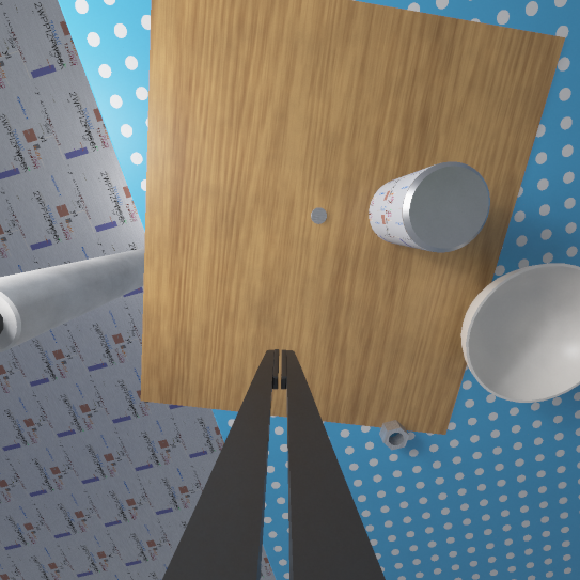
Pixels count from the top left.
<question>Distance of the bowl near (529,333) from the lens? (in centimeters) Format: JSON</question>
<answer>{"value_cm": 39}</answer>
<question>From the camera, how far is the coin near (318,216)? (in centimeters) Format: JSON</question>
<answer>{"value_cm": 35}</answer>
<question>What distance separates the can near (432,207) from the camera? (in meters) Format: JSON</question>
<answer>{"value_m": 0.25}</answer>
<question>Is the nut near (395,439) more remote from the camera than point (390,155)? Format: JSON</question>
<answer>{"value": true}</answer>
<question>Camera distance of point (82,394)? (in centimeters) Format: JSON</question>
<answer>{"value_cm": 133}</answer>
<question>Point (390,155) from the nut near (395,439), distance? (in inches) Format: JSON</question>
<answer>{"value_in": 15}</answer>
